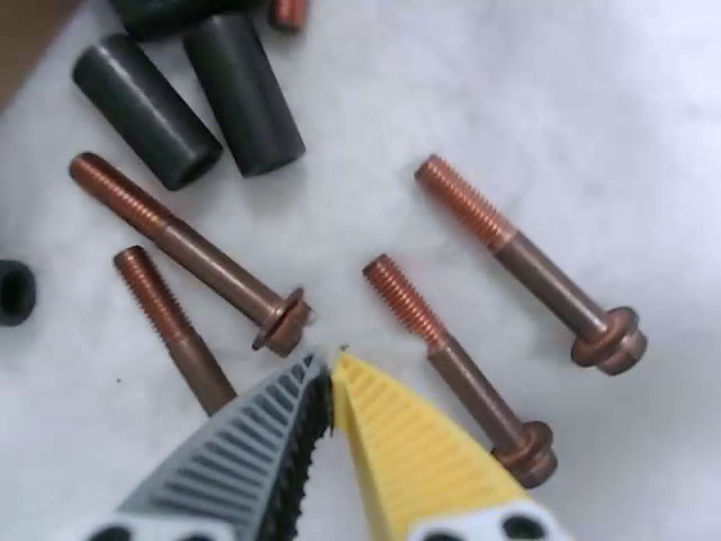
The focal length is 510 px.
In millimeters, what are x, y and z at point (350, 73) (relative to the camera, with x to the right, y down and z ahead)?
(-3, -56, 146)

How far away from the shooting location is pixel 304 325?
6.06 inches

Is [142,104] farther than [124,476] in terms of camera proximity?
No

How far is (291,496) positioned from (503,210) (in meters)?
0.100

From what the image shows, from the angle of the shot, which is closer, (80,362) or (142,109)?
(142,109)

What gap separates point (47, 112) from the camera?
149 mm

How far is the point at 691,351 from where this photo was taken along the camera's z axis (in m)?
0.156

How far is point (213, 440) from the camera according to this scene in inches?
3.75

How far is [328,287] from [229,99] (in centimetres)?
5.9

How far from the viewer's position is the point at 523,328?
0.155m

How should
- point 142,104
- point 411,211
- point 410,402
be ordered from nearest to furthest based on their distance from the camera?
point 410,402, point 142,104, point 411,211

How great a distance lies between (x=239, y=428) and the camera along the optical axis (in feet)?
0.327

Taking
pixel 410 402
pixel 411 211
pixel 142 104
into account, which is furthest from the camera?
pixel 411 211

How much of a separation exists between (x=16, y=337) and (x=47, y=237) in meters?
0.033

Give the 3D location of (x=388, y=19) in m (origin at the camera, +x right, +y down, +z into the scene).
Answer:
(0.007, -0.071, 0.144)

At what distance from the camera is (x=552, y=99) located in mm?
147

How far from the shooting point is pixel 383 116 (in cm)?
14.8

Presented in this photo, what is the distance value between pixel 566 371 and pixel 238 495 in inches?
4.35

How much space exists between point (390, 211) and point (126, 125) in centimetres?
7.5

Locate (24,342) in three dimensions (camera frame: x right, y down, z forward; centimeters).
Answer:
(-10.4, 2.2, 15.6)

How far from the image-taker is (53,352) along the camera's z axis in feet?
0.514

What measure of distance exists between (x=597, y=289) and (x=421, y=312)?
5.5 centimetres

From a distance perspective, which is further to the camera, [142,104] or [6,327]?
[6,327]
